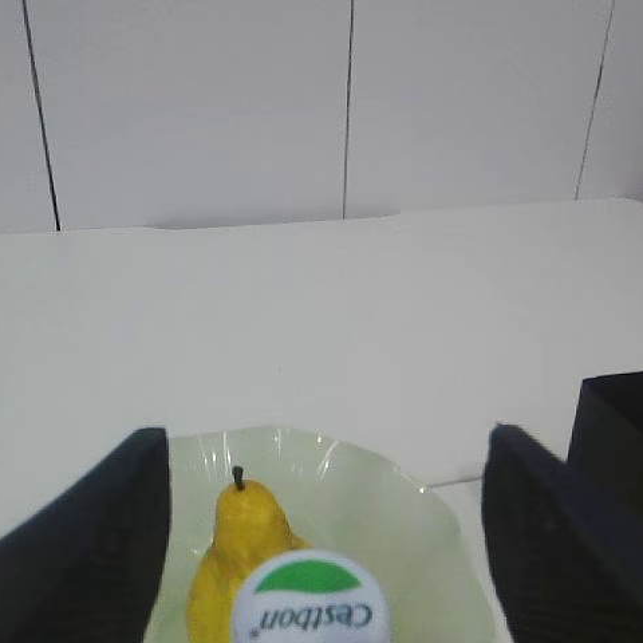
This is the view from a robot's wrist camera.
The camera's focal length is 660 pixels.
how far left-right is the pear relative to the hand
(Unit: centimeters) Round it. Spell it out.

Left: four centimetres.

Lining up with the plate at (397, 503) — what's the left/right and up/down move for the gripper, in centimeters? Round it. Spell it out.

Right: four centimetres and down: sixteen centimetres.

How far ahead along the tool axis is the pear from the TCP, in centimeters? Round it. Spell it out.

Thirteen centimetres.

what's the forward distance to the plate from the fingertips along the gripper's axis
(Unit: centimeters) Round it. Spell it out.

Nineteen centimetres.

